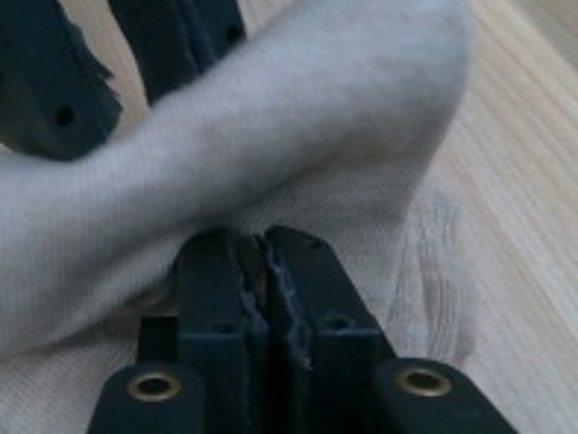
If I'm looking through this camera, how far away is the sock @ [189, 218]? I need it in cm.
7.9 centimetres
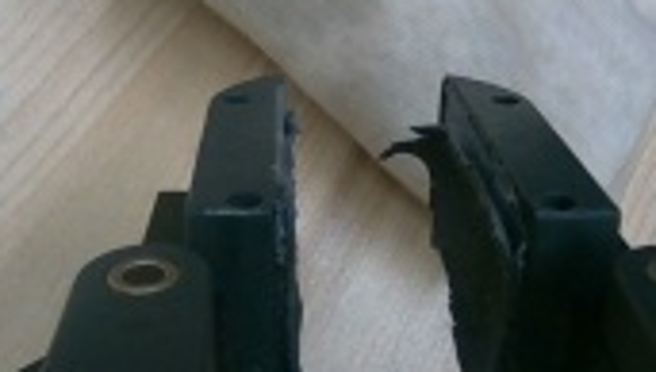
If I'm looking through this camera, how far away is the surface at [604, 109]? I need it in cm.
12.7 centimetres
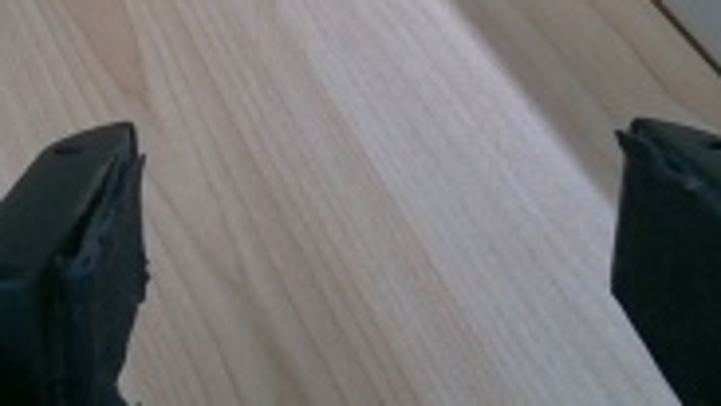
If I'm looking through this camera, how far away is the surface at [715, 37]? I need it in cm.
19.9 centimetres
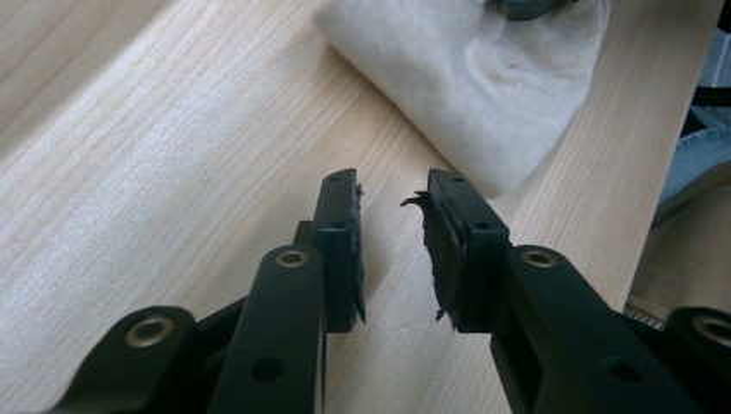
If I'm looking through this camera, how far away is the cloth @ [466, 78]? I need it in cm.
13.5 centimetres
